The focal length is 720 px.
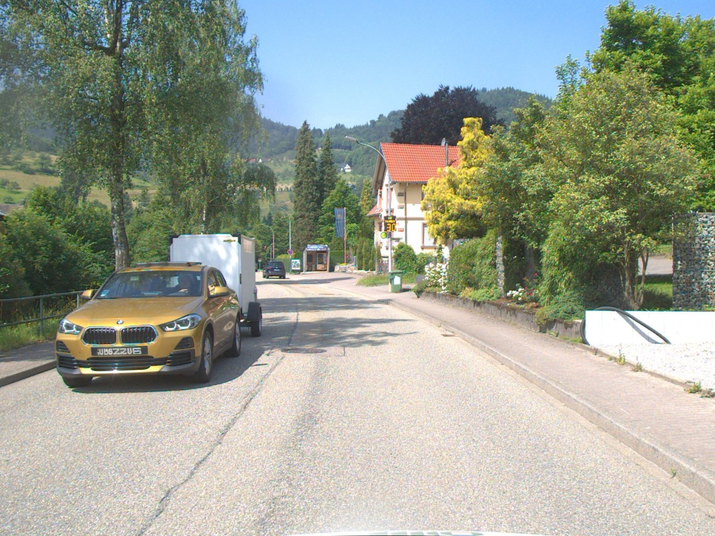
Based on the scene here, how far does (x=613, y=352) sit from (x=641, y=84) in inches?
183

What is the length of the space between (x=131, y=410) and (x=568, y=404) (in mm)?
4835

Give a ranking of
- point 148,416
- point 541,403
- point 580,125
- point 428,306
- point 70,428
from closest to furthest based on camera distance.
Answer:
point 70,428, point 148,416, point 541,403, point 580,125, point 428,306

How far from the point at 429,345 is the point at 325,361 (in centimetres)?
292

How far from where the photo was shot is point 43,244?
4624 centimetres

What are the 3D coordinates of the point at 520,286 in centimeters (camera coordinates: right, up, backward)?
(408, -44, -1786)

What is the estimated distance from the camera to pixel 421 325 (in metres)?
18.1

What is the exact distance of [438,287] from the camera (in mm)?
27162

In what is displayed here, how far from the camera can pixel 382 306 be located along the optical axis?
2624 cm

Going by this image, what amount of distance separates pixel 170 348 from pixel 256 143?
40.6 m

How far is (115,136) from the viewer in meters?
20.3

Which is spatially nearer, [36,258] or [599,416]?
[599,416]

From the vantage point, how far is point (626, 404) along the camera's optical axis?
732 cm

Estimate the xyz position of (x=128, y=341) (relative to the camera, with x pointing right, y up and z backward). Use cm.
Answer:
(-286, -87, -918)

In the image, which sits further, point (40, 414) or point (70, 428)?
point (40, 414)

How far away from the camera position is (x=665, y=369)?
9.35 meters

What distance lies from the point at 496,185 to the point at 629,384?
9.59 m

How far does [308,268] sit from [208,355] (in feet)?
229

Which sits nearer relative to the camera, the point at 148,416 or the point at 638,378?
the point at 148,416

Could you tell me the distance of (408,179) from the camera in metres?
62.6

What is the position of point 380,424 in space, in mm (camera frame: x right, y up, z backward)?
(224, -1446, -6998)

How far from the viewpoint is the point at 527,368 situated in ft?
33.2

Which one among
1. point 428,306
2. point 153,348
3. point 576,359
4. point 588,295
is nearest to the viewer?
point 153,348
